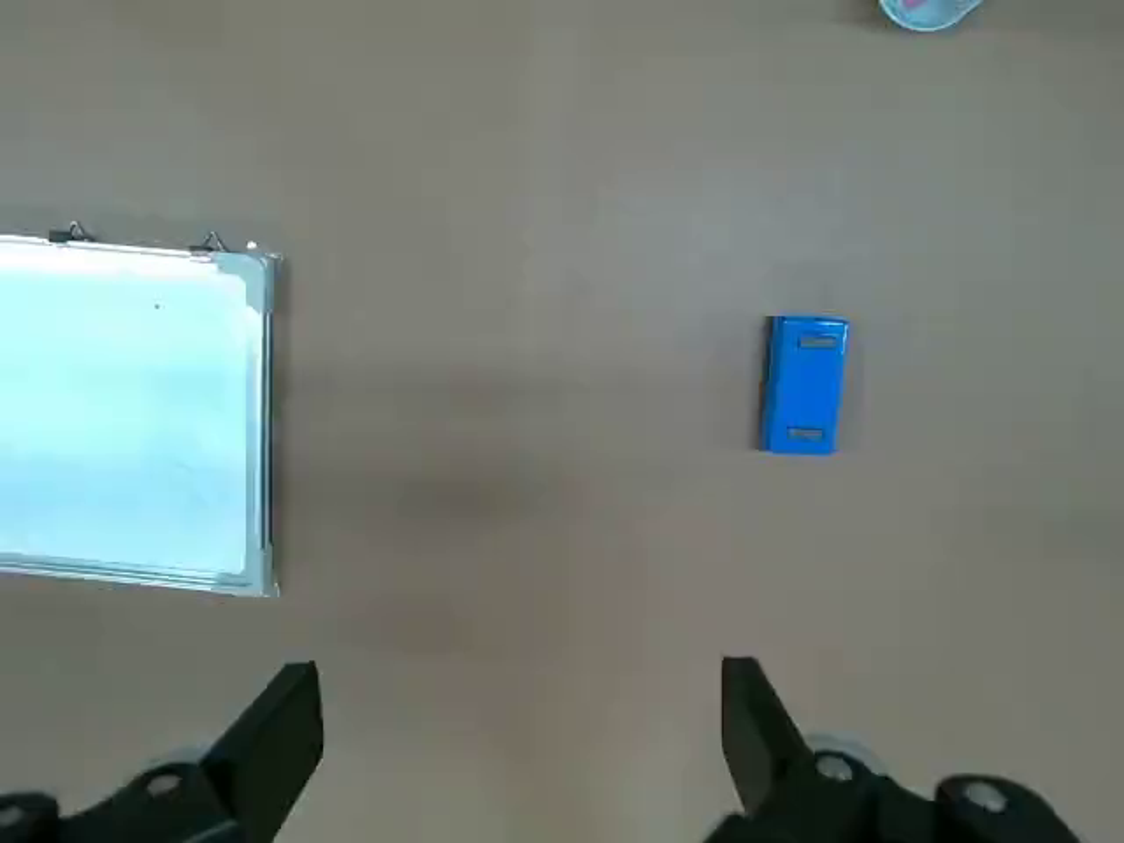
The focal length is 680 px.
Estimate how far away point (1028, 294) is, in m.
0.544
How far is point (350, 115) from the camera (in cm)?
54.0
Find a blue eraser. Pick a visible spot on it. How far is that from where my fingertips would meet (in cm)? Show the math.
Where the fingertips would meet: pixel (527, 662), depth ≈ 15.6 cm
Blue eraser: pixel (810, 343), depth ≈ 52.4 cm
Ahead = object depth - fingertip depth = 52.4 - 15.6 = 36.8 cm
Right of the fingertips ≈ 19.9 cm
Down from the fingertips ≈ -11.7 cm
Total distance = sqrt(ahead^2 + right^2 + down^2) = sqrt(36.8^2 + 19.9^2 + (-11.7)^2) = 43.4 cm
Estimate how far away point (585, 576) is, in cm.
59.7
